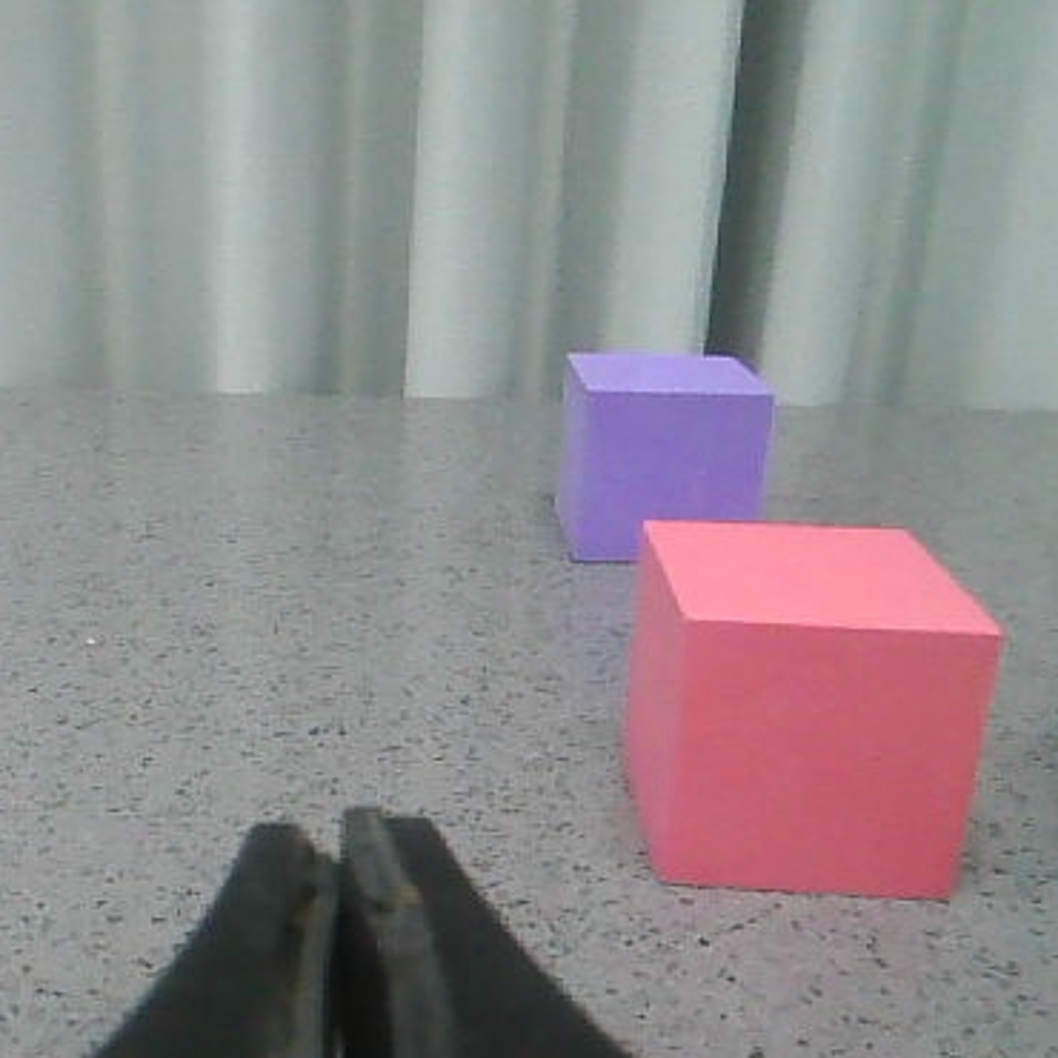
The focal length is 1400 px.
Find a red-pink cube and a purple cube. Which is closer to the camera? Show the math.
Red-pink cube: pixel (810, 659), depth ≈ 27.0 cm
Purple cube: pixel (664, 427), depth ≈ 45.3 cm
Compare the depths: 27.0 < 45.3
Closer: red-pink cube
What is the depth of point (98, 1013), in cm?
24.9
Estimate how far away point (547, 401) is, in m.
0.686
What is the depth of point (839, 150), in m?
0.652
